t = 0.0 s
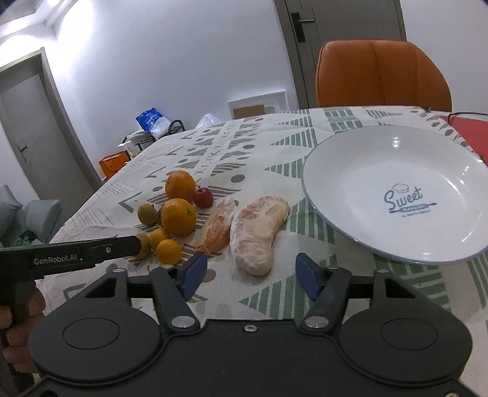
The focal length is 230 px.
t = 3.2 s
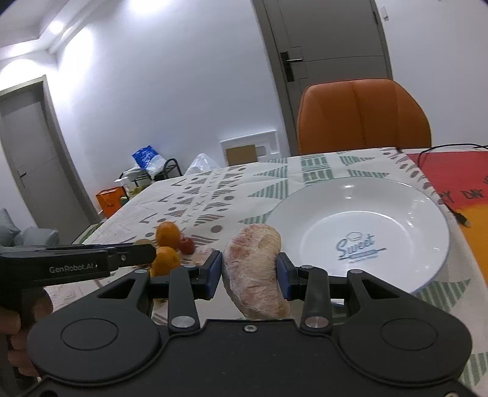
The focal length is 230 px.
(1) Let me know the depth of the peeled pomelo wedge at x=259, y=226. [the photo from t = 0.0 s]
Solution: 20.1 cm.
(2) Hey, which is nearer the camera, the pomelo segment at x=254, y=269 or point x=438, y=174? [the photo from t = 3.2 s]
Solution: The pomelo segment at x=254, y=269.
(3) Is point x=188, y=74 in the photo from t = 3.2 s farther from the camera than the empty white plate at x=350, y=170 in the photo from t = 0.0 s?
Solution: Yes.
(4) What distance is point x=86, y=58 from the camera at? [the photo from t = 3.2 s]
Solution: 158.8 cm.
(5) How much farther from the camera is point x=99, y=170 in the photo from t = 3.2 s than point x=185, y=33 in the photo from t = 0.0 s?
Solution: 91.8 cm.
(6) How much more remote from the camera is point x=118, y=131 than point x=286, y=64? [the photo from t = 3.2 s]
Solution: 57.4 cm.
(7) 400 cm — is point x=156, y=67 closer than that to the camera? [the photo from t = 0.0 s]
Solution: Yes.
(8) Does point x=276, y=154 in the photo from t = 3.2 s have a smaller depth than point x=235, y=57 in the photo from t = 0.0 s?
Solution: No.
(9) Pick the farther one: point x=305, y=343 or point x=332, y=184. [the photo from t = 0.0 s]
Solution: Point x=332, y=184.
